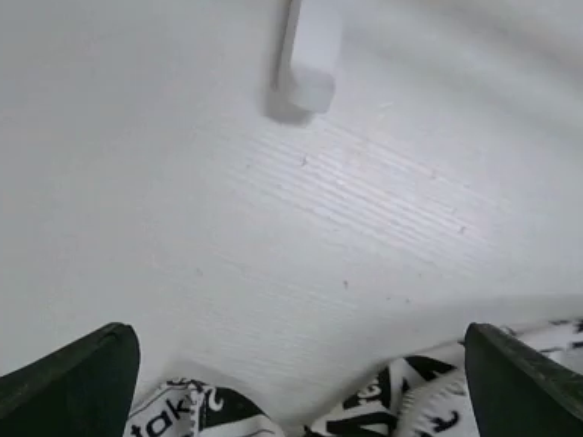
[INFO] nearer to lens (the surface at (482, 144) / the surface at (61, 313)): The surface at (61, 313).
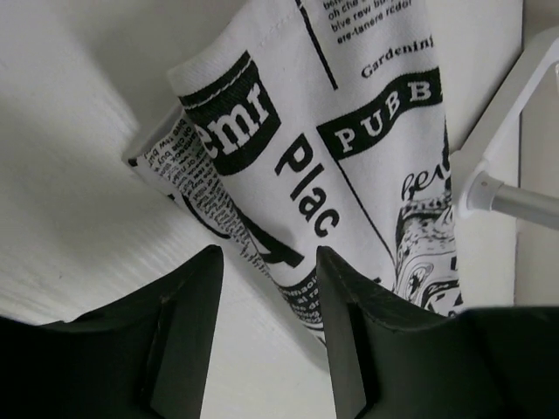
[INFO] nearer to lens (the surface at (541, 251) / the surface at (67, 188)): The surface at (67, 188).
